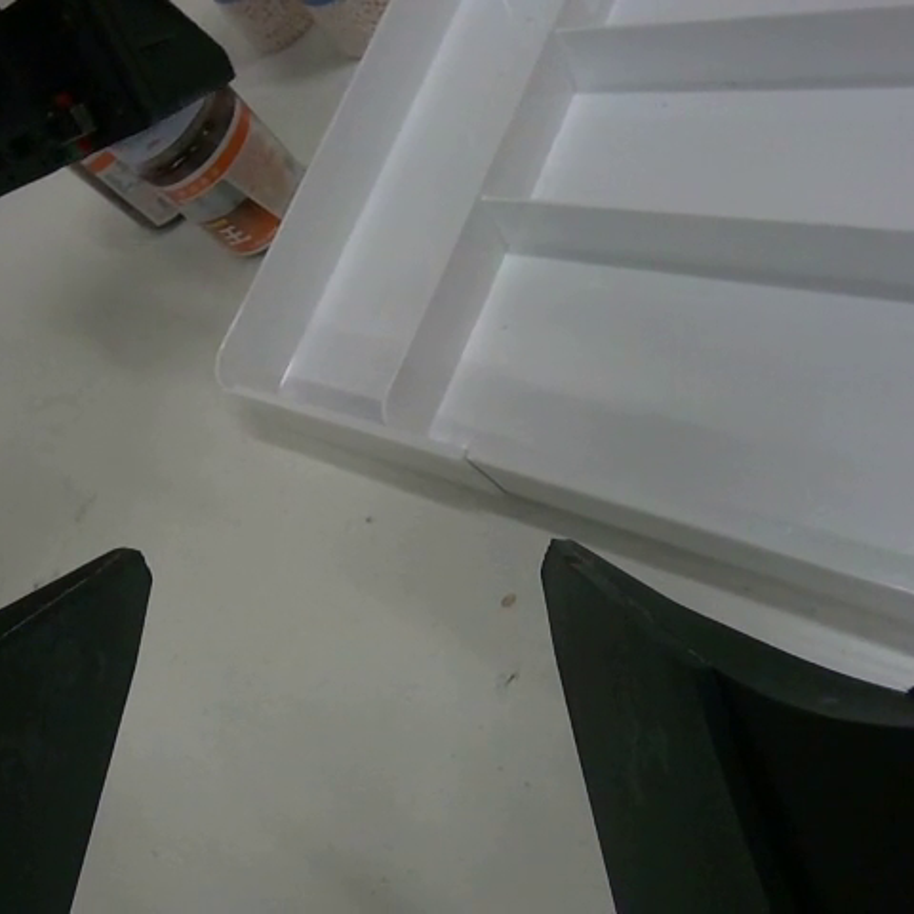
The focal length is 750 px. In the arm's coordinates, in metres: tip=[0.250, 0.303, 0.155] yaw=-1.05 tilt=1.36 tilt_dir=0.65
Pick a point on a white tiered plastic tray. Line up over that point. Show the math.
White tiered plastic tray: at (625, 261)
Going straight down, the gripper lands at: (557, 669)
Gap right in the picture: about 0.048 m
Gap up in the picture: about 0.146 m
Picture right, in the arm's axes = (cos(yaw), sin(yaw)) = (cos(-1.05), sin(-1.05)) = (0.498, -0.867)
Picture up, in the arm's axes = (-sin(yaw), cos(yaw)) = (0.867, 0.498)
Move = gap right * picture right + gap up * picture up = 0.048 * (0.498, -0.867) + 0.146 * (0.867, 0.498) = (0.150, 0.031) m
New position = tip + move = (0.250, 0.303) + (0.150, 0.031) = (0.400, 0.334) m
Distance to move = sqrt(0.150^2 + 0.031^2) = 0.153 m
Already lined up (within 0.02 m)? 0.153 >= 0.02, so no
